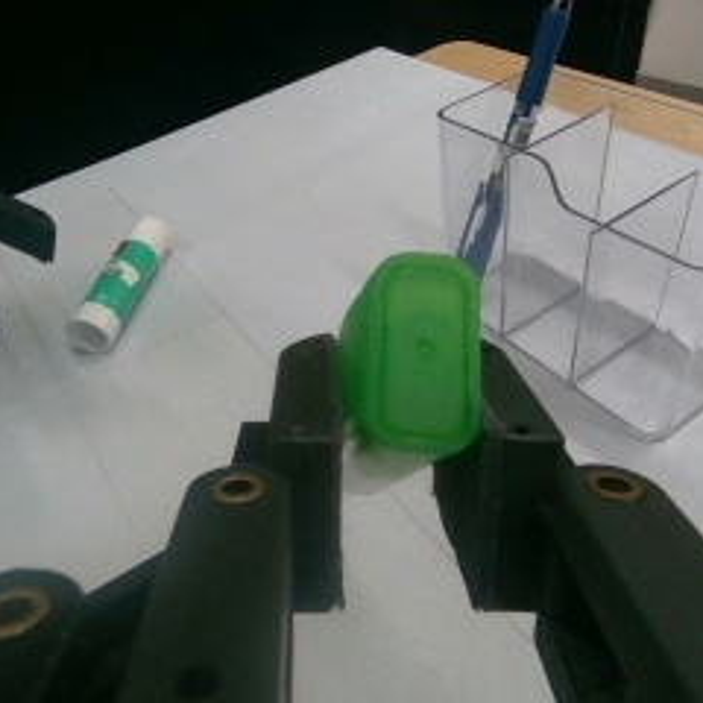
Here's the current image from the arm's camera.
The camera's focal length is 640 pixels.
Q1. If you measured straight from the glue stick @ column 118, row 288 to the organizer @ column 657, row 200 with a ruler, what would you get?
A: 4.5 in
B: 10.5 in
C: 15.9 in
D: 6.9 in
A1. B: 10.5 in

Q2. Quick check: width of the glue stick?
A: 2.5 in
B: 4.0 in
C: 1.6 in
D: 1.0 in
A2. D: 1.0 in

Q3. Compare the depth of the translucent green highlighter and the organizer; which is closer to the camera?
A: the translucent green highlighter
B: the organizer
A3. A: the translucent green highlighter

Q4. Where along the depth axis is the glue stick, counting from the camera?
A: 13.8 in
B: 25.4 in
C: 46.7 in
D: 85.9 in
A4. A: 13.8 in

